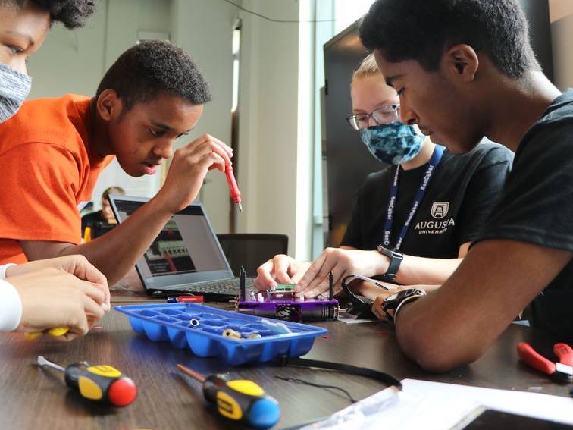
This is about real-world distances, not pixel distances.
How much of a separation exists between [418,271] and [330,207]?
1.53 meters

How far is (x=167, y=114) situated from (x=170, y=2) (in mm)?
4200

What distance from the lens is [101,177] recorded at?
5116 millimetres

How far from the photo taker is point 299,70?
3.64 m

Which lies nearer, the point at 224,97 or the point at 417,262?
the point at 417,262

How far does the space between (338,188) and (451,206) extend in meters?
1.27

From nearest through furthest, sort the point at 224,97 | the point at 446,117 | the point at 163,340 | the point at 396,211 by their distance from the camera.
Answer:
1. the point at 163,340
2. the point at 446,117
3. the point at 396,211
4. the point at 224,97

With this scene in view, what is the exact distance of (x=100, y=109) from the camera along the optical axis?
148 cm

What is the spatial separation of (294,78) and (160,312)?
10.2 ft

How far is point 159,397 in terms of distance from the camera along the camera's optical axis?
1.65ft

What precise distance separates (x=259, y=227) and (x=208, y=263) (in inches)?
101

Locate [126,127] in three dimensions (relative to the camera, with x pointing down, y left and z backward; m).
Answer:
(-0.25, 0.45, -1.48)

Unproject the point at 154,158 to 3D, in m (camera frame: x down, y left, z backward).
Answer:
(-0.17, 0.39, -1.56)

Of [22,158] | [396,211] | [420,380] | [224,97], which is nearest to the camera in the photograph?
[420,380]

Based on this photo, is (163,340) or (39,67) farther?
(39,67)

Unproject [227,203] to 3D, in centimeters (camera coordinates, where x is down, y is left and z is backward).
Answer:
(-10, 51, -458)

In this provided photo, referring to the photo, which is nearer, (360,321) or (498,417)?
(498,417)

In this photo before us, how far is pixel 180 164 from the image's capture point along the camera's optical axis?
130 cm

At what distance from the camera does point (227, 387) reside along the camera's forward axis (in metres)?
0.45

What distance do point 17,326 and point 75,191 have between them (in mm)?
822

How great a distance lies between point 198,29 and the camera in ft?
15.5

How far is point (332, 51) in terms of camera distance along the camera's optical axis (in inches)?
108

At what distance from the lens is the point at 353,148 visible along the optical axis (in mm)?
2667
